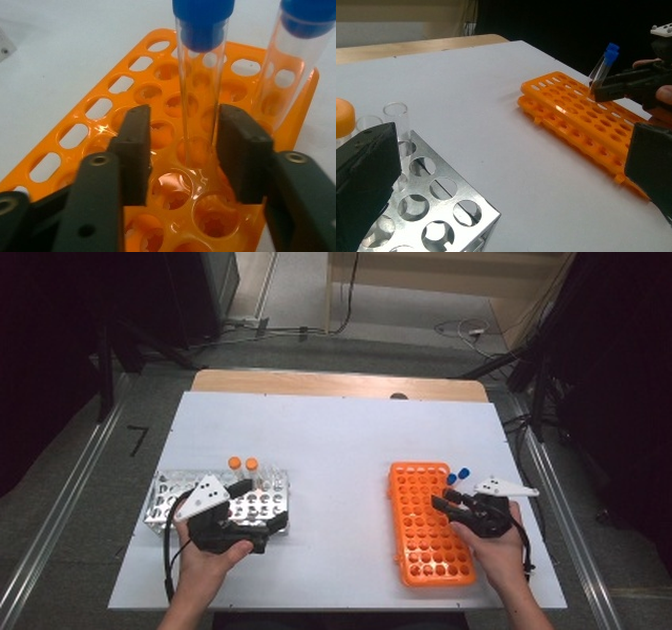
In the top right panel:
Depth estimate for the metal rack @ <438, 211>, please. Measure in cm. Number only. 14.1
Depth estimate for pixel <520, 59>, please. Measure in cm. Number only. 57.7
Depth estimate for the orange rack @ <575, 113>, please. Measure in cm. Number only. 34.8
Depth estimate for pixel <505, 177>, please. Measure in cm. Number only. 27.6
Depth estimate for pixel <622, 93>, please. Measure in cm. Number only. 35.6
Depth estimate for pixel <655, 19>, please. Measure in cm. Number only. 94.7
